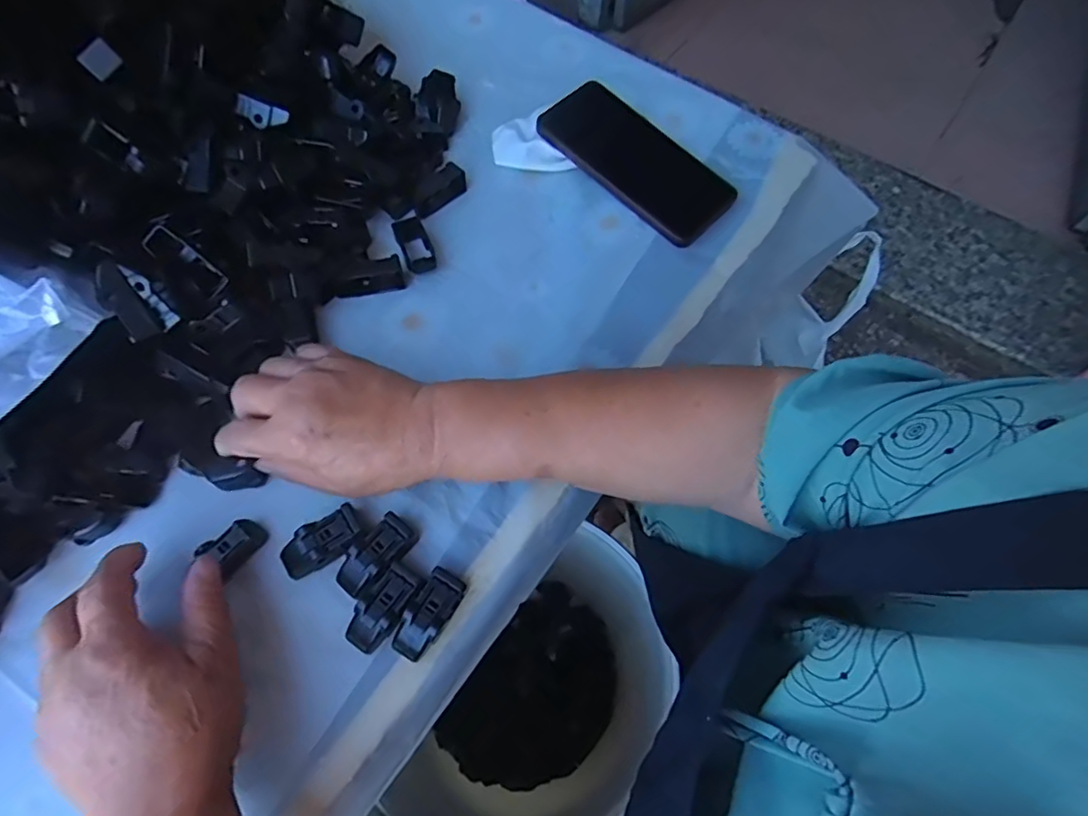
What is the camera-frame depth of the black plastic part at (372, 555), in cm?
33.8
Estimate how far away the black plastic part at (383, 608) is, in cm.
32.6
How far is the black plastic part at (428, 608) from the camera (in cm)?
32.6
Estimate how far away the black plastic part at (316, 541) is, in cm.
34.1
